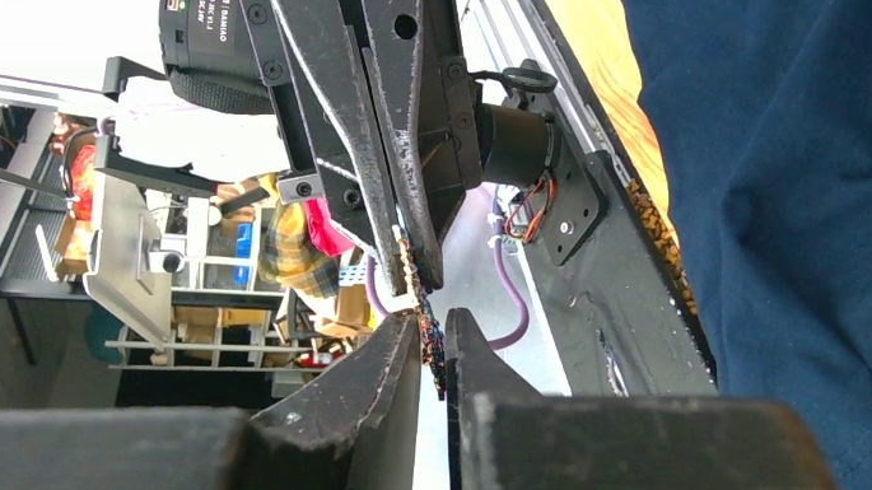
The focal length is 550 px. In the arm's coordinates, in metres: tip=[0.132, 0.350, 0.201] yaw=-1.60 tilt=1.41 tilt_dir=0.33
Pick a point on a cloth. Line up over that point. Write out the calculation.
Cloth: pixel (820, 59)
Spot straight below the gripper: (854, 343)
Offset right in the picture: about 0.023 m (measured parallel to the ground, though from here the point appears left of the landing spot)
Offset up in the picture: about 0.114 m
Picture right, in the arm's axes = (cos(yaw), sin(yaw)) = (cos(-1.60), sin(-1.60)) = (-0.029, -1.000)
Picture up, in the arm's axes = (-sin(yaw), cos(yaw)) = (1.000, -0.029)
Move = offset right * picture right + offset up * picture up = 0.023 * (-0.029, -1.000) + 0.114 * (1.000, -0.029) = (0.113, -0.026) m
Target = tip + move = (0.132, 0.350) + (0.113, -0.026) = (0.245, 0.324) m
Length of the move = sqrt(0.113^2 + (-0.026)^2) = 0.116 m
Lined up before the move (within 0.02 m)? 0.116 >= 0.02, so no
